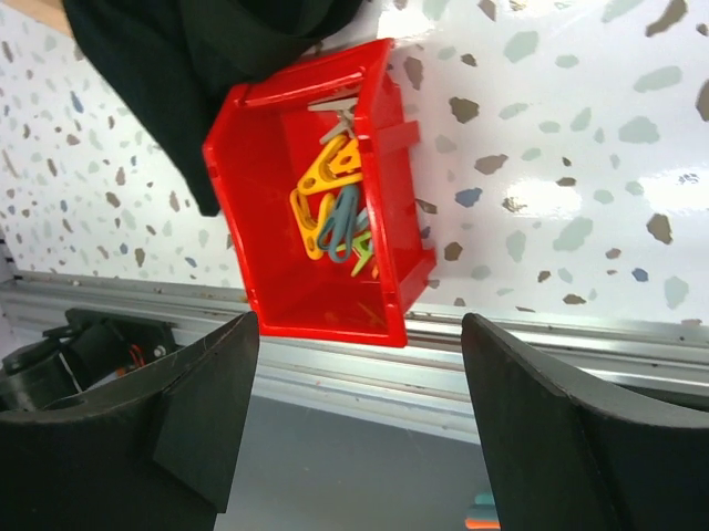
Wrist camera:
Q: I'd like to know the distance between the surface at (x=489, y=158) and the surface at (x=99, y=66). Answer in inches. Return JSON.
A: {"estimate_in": 11.6}
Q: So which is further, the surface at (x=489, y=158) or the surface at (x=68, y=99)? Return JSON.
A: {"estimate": "surface at (x=68, y=99)"}
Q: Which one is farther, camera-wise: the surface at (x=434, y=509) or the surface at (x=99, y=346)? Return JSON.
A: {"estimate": "surface at (x=99, y=346)"}
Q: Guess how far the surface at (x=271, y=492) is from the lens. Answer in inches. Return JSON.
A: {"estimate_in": 21.1}
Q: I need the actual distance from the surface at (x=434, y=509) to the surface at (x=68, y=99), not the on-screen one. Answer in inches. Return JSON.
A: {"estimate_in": 21.5}
